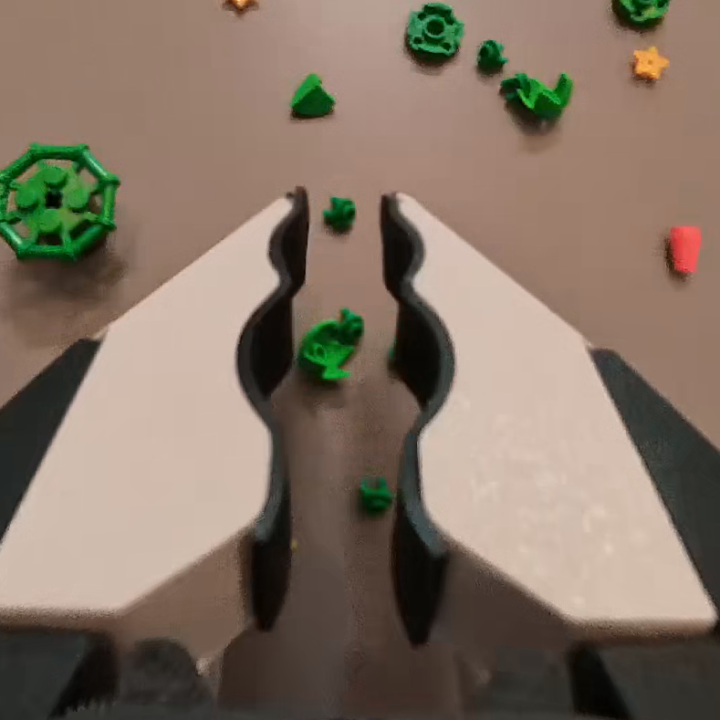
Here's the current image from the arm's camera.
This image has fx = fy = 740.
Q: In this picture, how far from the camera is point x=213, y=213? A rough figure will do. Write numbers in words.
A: Seven inches
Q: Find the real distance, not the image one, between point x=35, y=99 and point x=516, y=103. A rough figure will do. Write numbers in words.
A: Five inches
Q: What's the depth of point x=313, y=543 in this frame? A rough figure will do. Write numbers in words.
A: Seven inches
